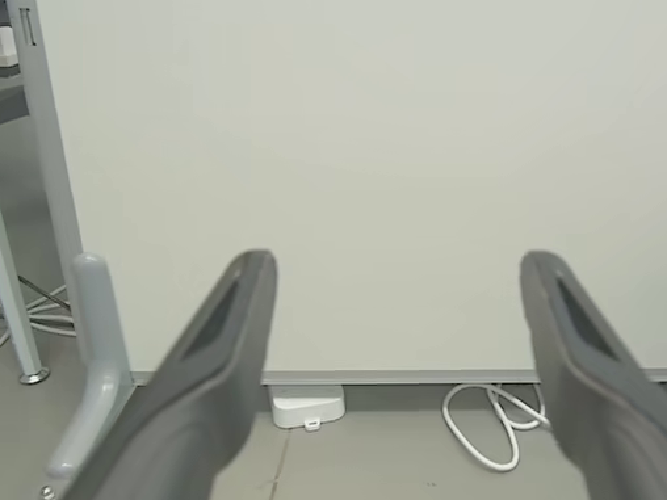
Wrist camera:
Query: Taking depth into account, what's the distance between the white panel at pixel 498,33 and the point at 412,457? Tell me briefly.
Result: The distance is about 0.504 m.
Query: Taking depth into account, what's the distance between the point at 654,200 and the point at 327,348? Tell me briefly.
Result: The distance is about 0.425 m.
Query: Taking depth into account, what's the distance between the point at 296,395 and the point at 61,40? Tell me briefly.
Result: The distance is about 0.493 m.
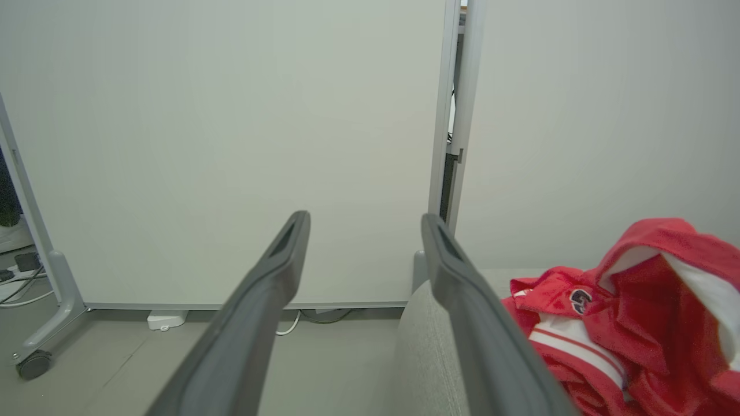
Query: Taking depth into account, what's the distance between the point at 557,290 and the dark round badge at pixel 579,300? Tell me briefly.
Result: The distance is about 0.020 m.
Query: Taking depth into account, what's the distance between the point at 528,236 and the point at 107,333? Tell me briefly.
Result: The distance is about 1.179 m.
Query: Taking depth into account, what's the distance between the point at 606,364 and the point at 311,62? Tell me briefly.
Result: The distance is about 0.622 m.
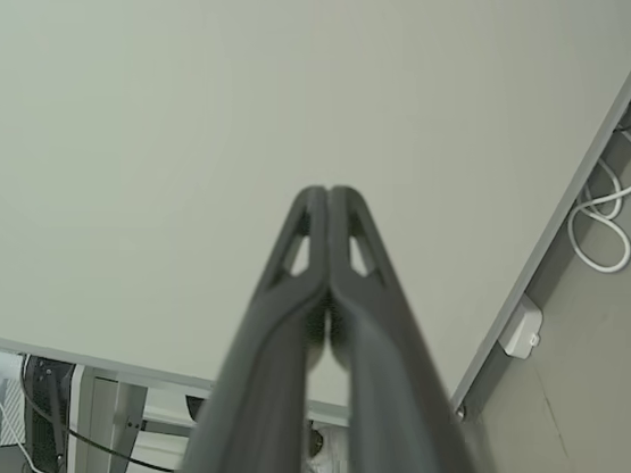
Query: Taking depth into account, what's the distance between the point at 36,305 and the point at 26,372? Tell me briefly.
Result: The distance is about 0.258 m.
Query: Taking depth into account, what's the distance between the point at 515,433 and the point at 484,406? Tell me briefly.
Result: The distance is about 0.121 m.
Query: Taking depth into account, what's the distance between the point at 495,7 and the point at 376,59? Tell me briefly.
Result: The distance is about 0.159 m.
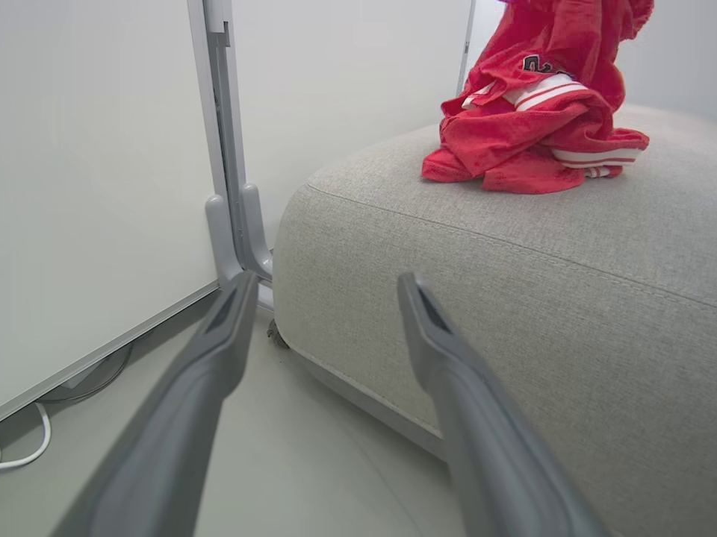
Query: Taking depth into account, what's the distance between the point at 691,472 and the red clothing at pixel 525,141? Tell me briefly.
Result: The distance is about 0.272 m.
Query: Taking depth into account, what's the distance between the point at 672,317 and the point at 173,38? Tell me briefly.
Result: The distance is about 0.619 m.
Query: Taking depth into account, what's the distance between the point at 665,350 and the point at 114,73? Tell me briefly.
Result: The distance is about 0.612 m.
